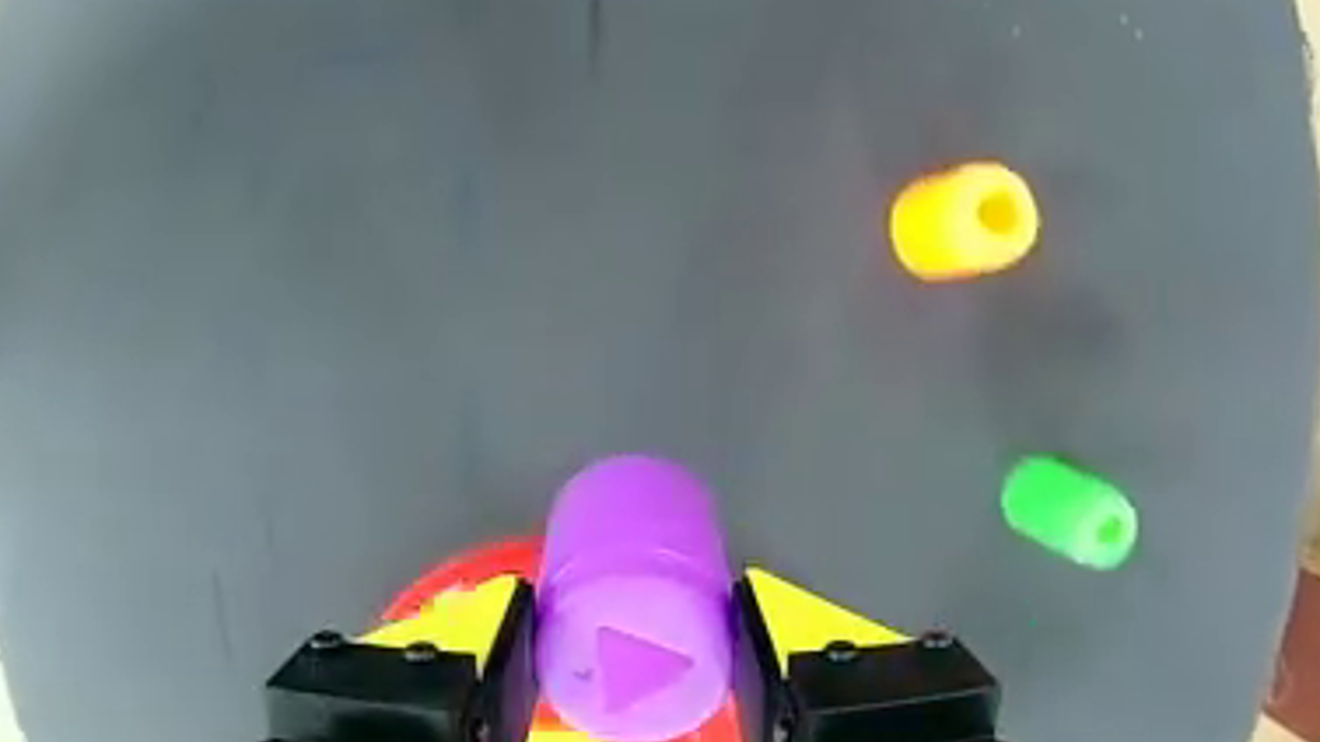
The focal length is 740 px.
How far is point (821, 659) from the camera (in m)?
0.085
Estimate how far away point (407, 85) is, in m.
0.246
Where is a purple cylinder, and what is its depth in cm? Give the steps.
Position in the image: (631, 551)
Opposite edges: (540, 600), (726, 600)
Size in the image = 726 - 540 = 186 px
Real size: about 2.7 cm
Depth = focal length * real size / size in the image = 740 * 2.7 / 186 = 10.7 cm
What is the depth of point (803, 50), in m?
0.242
